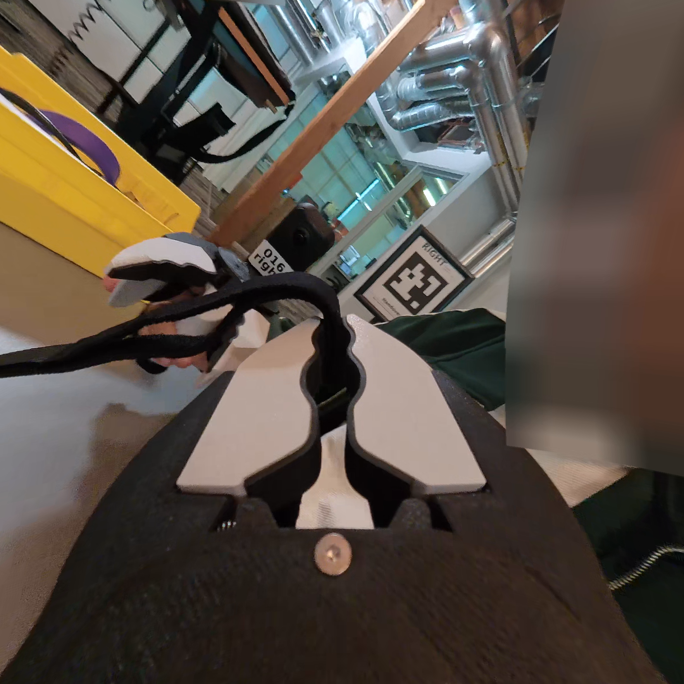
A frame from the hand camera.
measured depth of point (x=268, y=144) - 4528 millimeters
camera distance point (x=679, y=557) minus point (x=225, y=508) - 140 millimeters
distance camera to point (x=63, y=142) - 329 millimeters
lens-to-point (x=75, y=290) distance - 319 millimeters
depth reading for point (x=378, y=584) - 46 millimeters
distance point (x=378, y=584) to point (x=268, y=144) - 5442 millimeters
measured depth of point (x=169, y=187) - 485 millimeters
